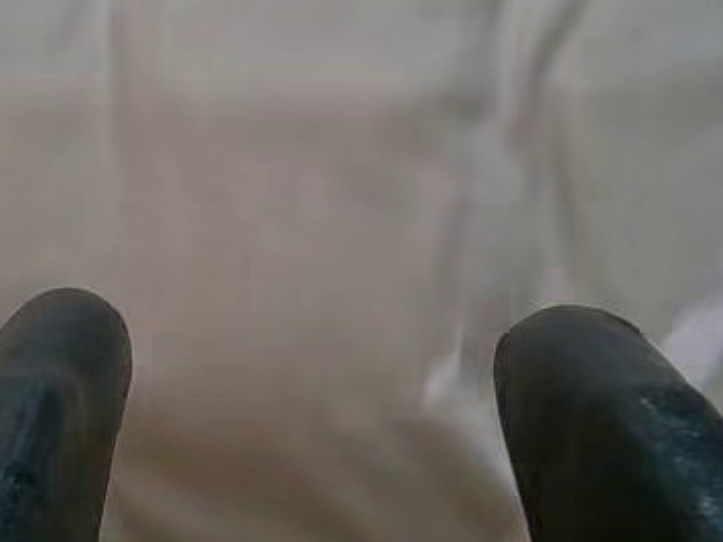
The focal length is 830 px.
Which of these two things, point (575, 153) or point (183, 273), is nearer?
point (183, 273)

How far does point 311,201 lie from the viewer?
10.85 inches

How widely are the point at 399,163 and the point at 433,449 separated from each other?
0.097 meters

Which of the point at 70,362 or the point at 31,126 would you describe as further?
the point at 31,126

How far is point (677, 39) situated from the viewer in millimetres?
320

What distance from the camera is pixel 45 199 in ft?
0.839

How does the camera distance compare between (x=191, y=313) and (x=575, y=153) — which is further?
(x=575, y=153)

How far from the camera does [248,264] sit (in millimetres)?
267

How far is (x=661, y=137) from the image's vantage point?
311 millimetres

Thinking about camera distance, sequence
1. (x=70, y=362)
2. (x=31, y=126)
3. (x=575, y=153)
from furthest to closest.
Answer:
1. (x=575, y=153)
2. (x=31, y=126)
3. (x=70, y=362)

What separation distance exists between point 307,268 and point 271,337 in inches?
1.02

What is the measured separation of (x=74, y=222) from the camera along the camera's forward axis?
0.257 metres

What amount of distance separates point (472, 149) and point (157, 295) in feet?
0.393

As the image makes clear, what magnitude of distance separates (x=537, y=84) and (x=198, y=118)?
0.400 ft

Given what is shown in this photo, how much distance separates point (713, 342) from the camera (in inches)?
11.77

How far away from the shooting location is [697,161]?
1.023 ft

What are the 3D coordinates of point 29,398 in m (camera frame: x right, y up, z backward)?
(-0.029, -0.011, -0.067)

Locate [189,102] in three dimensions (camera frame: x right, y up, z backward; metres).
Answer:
(-0.058, 0.057, -0.273)

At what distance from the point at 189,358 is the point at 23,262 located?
6.1 centimetres

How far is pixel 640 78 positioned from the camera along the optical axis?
1.029ft

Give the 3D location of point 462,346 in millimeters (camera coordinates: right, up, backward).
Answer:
(32, -25, -279)

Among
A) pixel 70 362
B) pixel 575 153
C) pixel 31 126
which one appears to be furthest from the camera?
pixel 575 153

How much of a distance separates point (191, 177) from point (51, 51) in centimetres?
6.4
